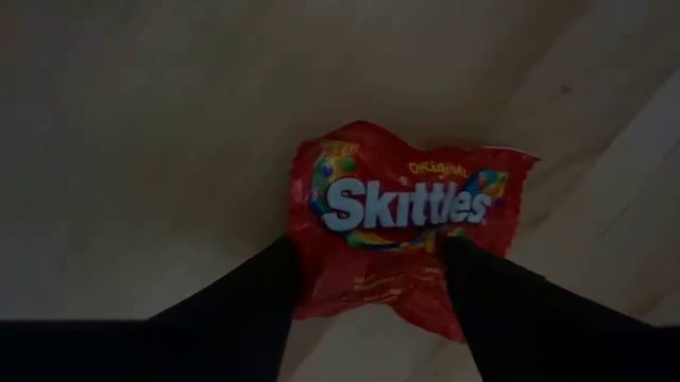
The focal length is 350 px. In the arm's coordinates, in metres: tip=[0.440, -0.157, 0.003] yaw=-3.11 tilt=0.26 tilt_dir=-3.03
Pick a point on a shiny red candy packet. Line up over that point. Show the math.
Shiny red candy packet: pixel (384, 195)
Going straight down, the gripper lands at: (374, 254)
Error right in the picture ≈ -0.002 m
Error up in the picture ≈ 0.024 m
Picture right, in the arm's axes = (cos(yaw), sin(yaw)) = (cos(-3.11), sin(-3.11)) = (-1.000, -0.032)
Picture up, in the arm's axes = (-sin(yaw), cos(yaw)) = (0.032, -1.000)
Move = error right × picture right + error up × picture up = -0.002 × (-1.000, -0.032) + 0.024 × (0.032, -1.000) = (0.003, -0.024) m
New position = tip + move = (0.440, -0.157) + (0.003, -0.024) = (0.443, -0.181) m
Length of the move = √(0.003² + (-0.024)²) = 0.024 m
Already lined up (within 0.02 m)? 0.024 ≥ 0.02, so no
